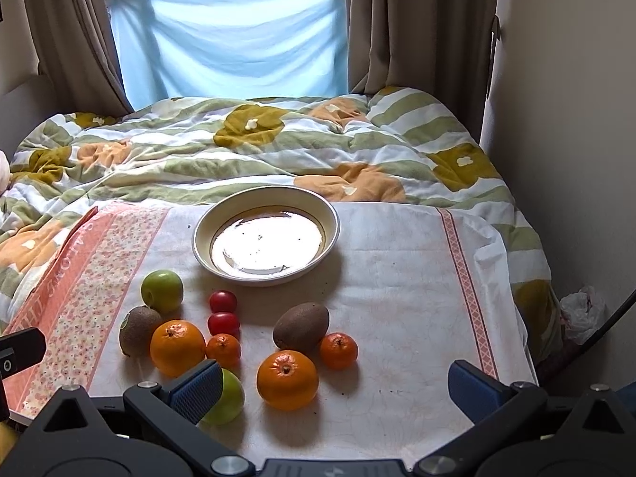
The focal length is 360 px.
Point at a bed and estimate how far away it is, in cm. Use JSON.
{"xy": [252, 145], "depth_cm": 102.5}
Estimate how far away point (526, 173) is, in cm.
108.4
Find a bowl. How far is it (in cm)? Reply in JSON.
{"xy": [265, 211], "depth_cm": 53.1}
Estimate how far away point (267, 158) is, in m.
1.002
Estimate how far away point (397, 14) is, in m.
1.016
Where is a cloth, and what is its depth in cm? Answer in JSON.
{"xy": [404, 282], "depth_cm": 44.5}
